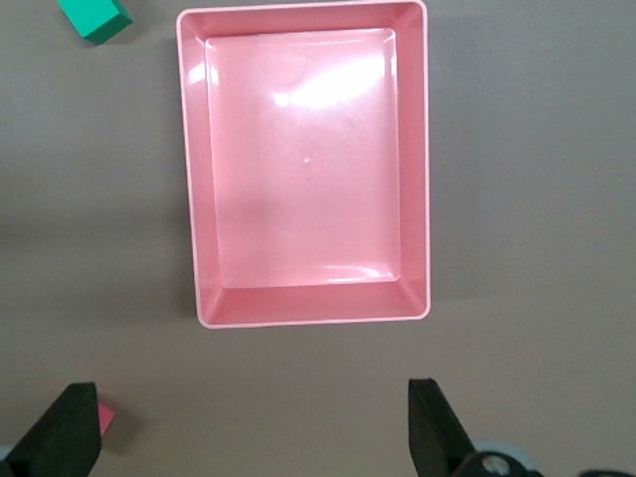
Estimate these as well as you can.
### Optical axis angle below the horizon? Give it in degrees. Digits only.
77

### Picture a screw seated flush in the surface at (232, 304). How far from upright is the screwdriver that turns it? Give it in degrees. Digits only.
86

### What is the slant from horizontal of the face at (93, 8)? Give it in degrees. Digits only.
2

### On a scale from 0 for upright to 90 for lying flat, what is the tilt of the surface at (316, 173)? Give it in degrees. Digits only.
90

